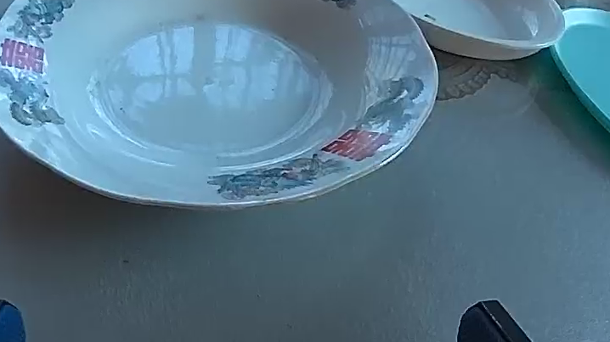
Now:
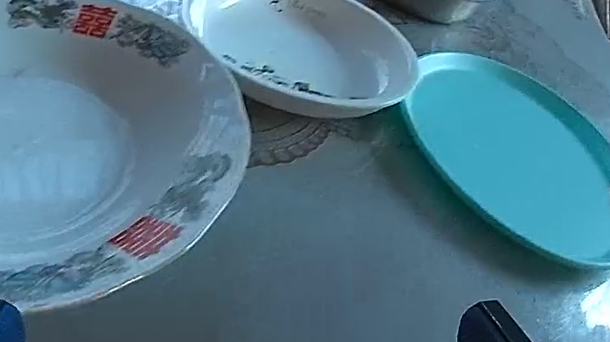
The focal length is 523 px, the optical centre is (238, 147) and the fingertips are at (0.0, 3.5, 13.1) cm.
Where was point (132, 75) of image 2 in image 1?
[313, 16]
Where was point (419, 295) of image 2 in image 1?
[587, 219]
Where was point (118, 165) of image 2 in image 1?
[313, 91]
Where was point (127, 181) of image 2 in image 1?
[325, 103]
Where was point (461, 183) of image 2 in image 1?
out of view
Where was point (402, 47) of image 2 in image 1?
[546, 0]
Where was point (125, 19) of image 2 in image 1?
out of view
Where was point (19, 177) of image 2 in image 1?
[218, 103]
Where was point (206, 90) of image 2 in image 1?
[388, 27]
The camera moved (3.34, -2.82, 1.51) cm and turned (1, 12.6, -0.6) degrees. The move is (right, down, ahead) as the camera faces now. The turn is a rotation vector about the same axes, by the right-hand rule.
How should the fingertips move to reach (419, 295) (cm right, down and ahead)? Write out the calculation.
Same point in image 1: (587, 219)
Lens distortion: noticeable, but triangulation still works here
Corrected for the turn = (587, 219) rotated by (-1, -12.6, 0.6) degrees = (440, 223)
Shift in y = 223 - 295 = -72 px
Pixels from centre = 223 - 147 = 76 px
Depth = (focal length * move down - pixels from centre * move ahead) / shift = (523 * (-2.82) - 76 * 1.51) / (-72) = (-1474.86 - 114.76) / (-72) = -1589.62 / (-72) = 22.1 cm
Right of the camera: about 8.2 cm
Down from the camera: about 6.8 cm
From the fingertips = (right, down, depth) - fingertips = (8.2, 6.8, 22.1) - (0.0, 3.5, 13.1) = (8.2, 3.3, 9.0) cm
Would the fingertips close on that exact spot? no
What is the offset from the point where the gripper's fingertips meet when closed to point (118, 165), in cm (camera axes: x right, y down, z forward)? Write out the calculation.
Same point in image 1: (313, 91)
Lens distortion: small
Corrected for the turn = (313, 91) rotated by (-1, -12.6, 0.6) degrees = (198, 101)
Shift in x = 198 - 118 = 80 px
Pixels from centre = 198 - 238 = -40 px
Depth = (focal length * move right - pixels from centre * move ahead) / shift = (523 * 3.34 - (-40) * 1.51) / 80 = (1746.82 - (-60.4)) / 80 = 1807.22 / 80 = 22.6 cm
Right of the camera = (x - centre x) * depth / focal length = (118 - 238) * 22.6 / 523 = -5.2 cm
Down from the camera = (y - centre y) * depth / focal length = (165 - 147) * 22.6 / 523 = 0.8 cm
From the fingertips = (right, down, depth) - fingertips = (-5.2, 0.8, 22.6) - (0.0, 3.5, 13.1) = (-5.2, -2.7, 9.5) cm
Would the fingertips close on that exact spot? no
